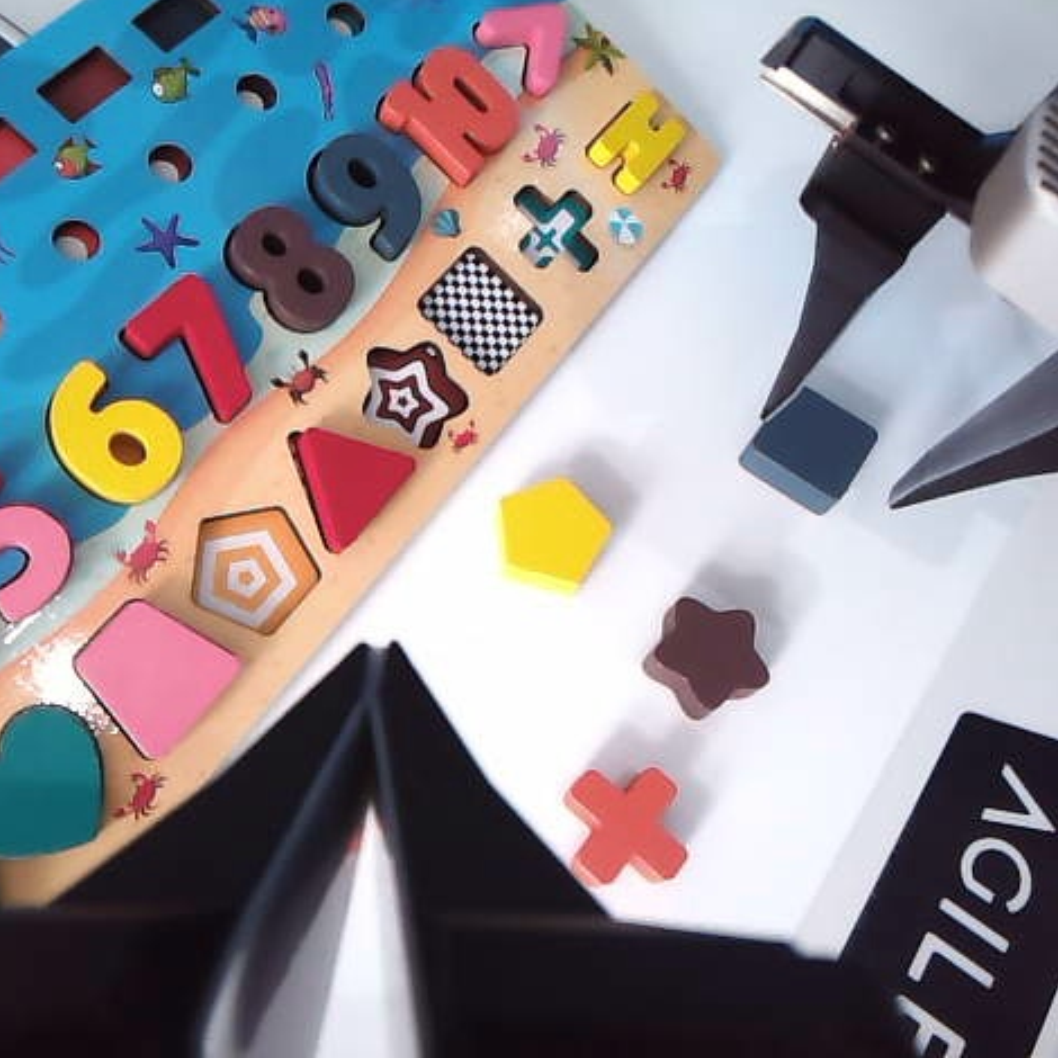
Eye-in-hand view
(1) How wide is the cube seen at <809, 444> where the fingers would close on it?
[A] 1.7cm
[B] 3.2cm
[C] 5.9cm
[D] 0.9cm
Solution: B
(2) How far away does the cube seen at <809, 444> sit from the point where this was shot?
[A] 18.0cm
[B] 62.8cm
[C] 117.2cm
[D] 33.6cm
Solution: D
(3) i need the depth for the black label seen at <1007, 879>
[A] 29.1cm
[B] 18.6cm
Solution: A
